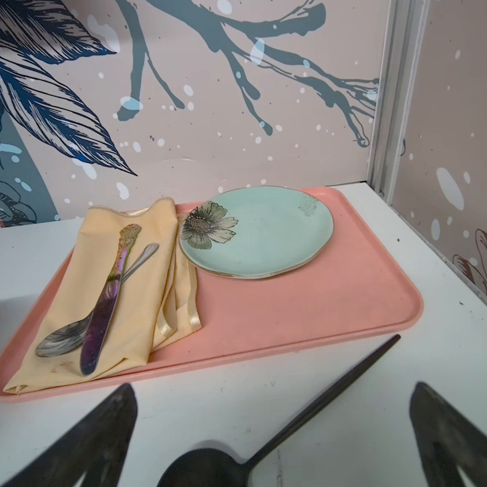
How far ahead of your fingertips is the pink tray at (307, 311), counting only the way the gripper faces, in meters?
0.147m

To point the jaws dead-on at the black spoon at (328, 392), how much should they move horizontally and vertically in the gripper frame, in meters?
right by 0.041m, down by 0.098m

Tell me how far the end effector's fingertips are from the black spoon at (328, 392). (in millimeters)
129mm

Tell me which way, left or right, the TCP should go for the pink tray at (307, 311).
right

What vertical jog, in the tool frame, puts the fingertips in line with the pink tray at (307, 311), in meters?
down by 0.088m

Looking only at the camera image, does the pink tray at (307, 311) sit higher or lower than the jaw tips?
higher

